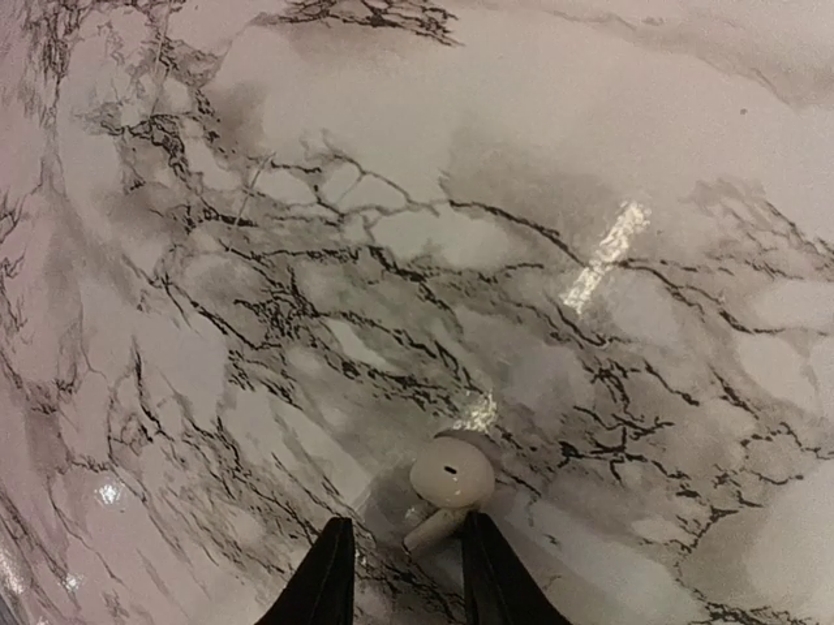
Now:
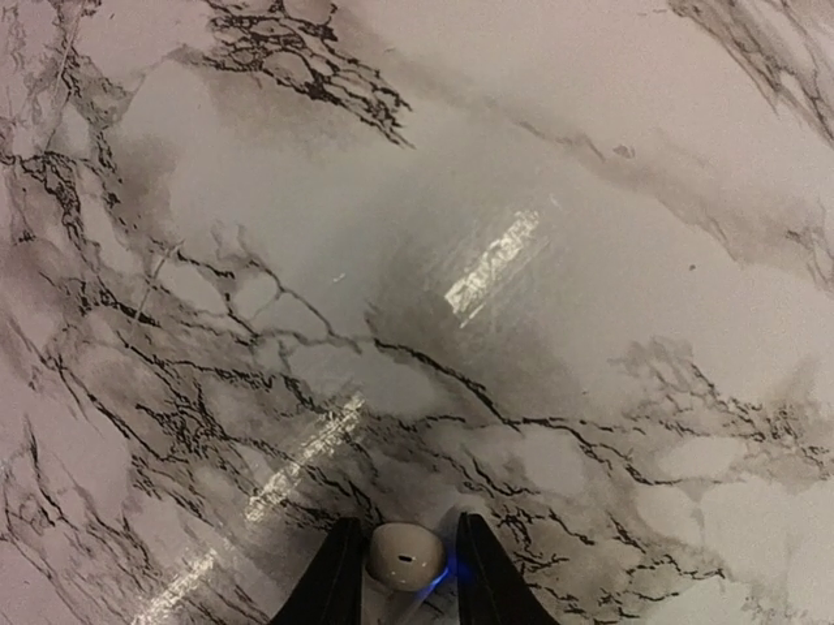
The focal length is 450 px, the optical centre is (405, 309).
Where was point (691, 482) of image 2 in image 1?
[794, 332]
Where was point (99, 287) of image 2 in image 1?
[203, 206]
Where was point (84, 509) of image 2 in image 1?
[181, 417]
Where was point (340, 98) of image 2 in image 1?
[397, 21]
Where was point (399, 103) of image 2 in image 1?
[446, 16]
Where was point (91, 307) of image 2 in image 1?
[196, 225]
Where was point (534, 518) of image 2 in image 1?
[630, 372]
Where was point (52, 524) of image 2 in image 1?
[150, 440]
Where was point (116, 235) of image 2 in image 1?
[217, 161]
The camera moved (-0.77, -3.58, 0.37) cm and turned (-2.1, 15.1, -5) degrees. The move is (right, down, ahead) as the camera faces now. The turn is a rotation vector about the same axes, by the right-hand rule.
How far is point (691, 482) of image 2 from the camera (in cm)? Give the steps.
Match in image 1: (794, 332)
Lens distortion: too large to triangulate
Depth ≈ 9.4 cm
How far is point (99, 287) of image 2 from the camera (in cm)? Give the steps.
Match in image 1: (203, 206)
Lens distortion: too large to triangulate
Depth ≈ 9.9 cm
